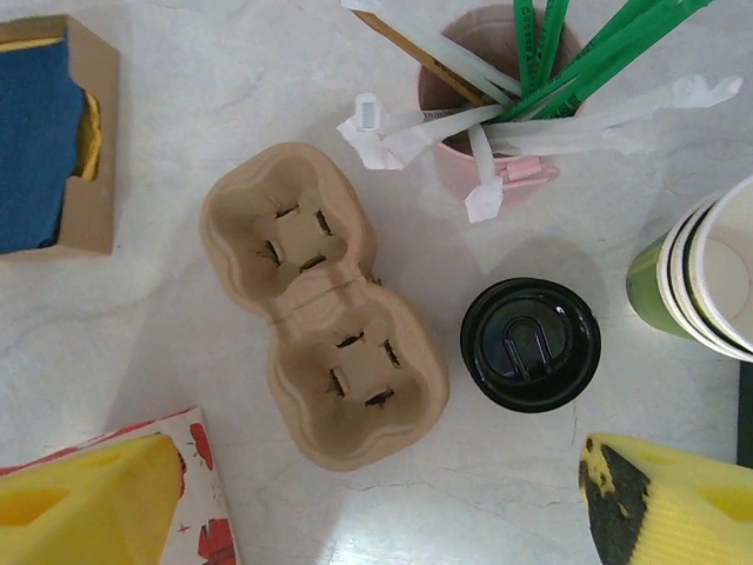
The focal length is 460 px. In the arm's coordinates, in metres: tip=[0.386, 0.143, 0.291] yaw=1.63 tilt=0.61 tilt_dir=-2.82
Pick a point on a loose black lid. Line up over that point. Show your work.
Loose black lid: at (530, 344)
Where the gripper would land: (436, 382)
Offset right in the picture ≈ 0.062 m
Offset up in the picture ≈ 0.021 m
Picture right, in the arm's axes = (cos(yaw), sin(yaw)) = (cos(1.63), sin(1.63)) = (-0.059, 0.998)
Picture up, in the arm's axes = (-sin(yaw), cos(yaw)) = (-0.998, -0.059)
Move = offset right · picture right + offset up · picture up = 0.062 · (-0.059, 0.998) + 0.021 · (-0.998, -0.059) = (-0.025, 0.061) m
Goal = tip + move = (0.386, 0.143) + (-0.025, 0.061) = (0.361, 0.204) m
Length of the move = √((-0.025)² + 0.061²) = 0.066 m
Lined up to begin with (within 0.02 m)? 0.066 ≥ 0.02, so no
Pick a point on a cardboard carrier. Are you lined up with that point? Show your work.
Cardboard carrier: at (320, 308)
Where the gripper would land: (436, 382)
Offset right in the picture ≈ -0.072 m
Offset up in the picture ≈ 0.046 m
Picture right, in the arm's axes = (cos(yaw), sin(yaw)) = (cos(1.63), sin(1.63)) = (-0.059, 0.998)
Picture up, in the arm's axes = (-sin(yaw), cos(yaw)) = (-0.998, -0.059)
Move = offset right · picture right + offset up · picture up = -0.072 · (-0.059, 0.998) + 0.046 · (-0.998, -0.059) = (-0.042, -0.075) m
Goal = tip + move = (0.386, 0.143) + (-0.042, -0.075) = (0.344, 0.068) m
Length of the move = √((-0.042)² + (-0.075)²) = 0.086 m
Lined up (within 0.02 m)? 0.086 ≥ 0.02, so no
